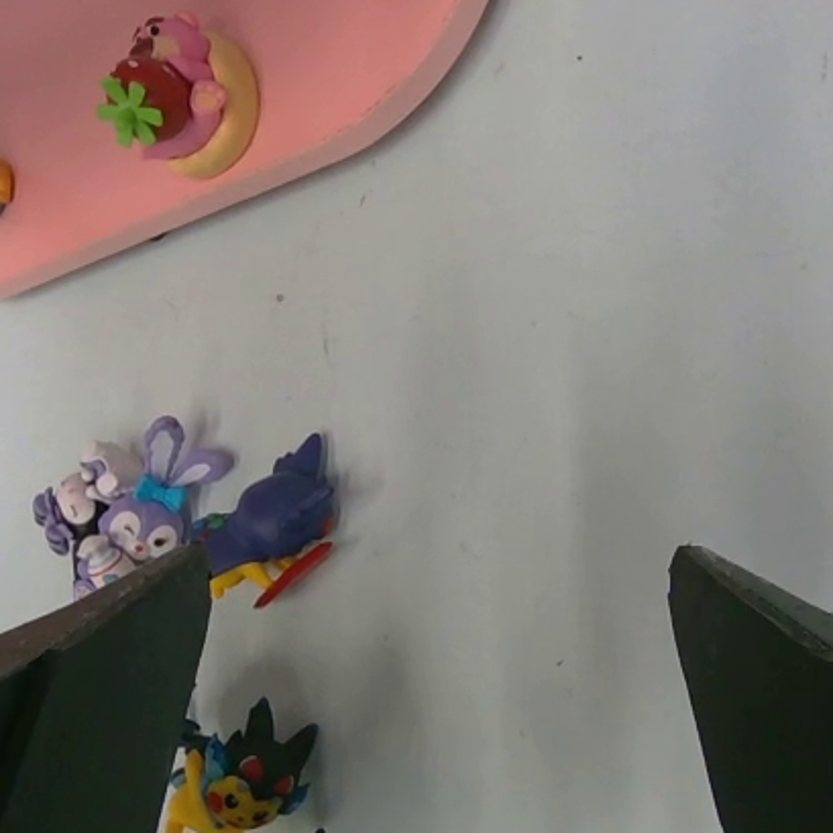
Q1. The purple rabbit toy at pixel (143, 522): still ahead of the fingertips after they advance 20 cm in the direction they face?
A1. No.

Q2. what sideways move puts the gripper in line with the purple rabbit toy at pixel (143, 522), in centimetres? No need to be exact.
A2. 13 cm left.

